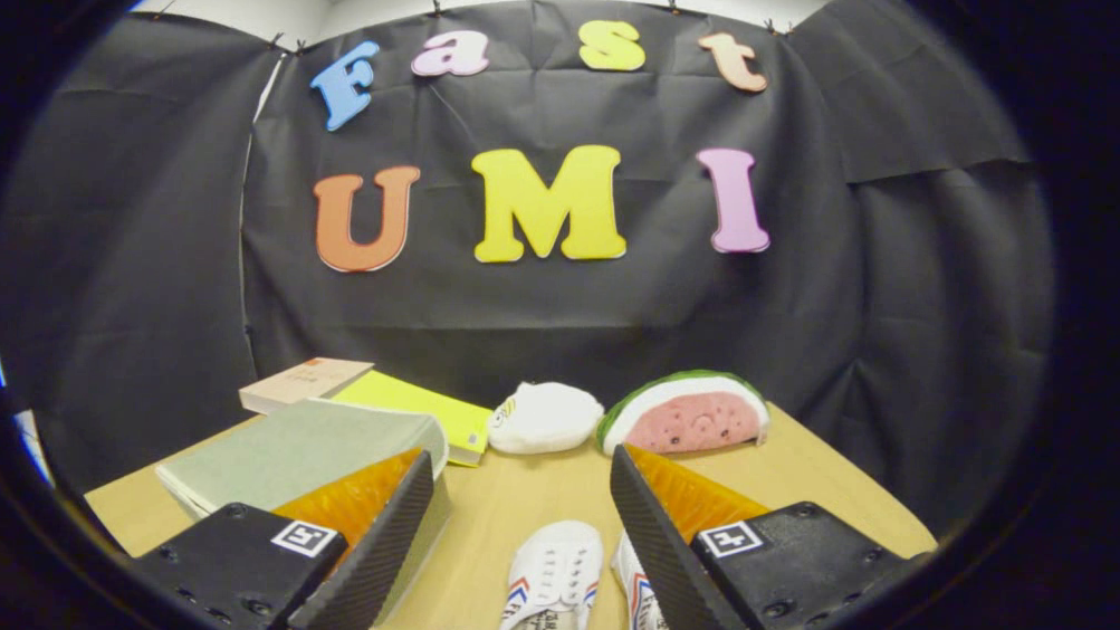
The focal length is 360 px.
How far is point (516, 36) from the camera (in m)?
0.766
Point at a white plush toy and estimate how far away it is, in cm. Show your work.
Position in the image: (544, 418)
Edge pixels: (489, 418), (601, 418)
Span in pixels = 601 - 489 = 112 px
Real span ≈ 18.0 cm
Distance = focal length × real span / span in pixels = 360 × 18.0 / 112 = 57.9 cm
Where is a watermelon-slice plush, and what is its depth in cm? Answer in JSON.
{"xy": [688, 412], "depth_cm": 48.6}
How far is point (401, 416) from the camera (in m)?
0.358
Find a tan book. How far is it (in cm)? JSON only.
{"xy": [305, 382], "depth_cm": 52.9}
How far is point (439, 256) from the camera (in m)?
0.834
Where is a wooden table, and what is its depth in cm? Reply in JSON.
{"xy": [517, 497], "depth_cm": 42.5}
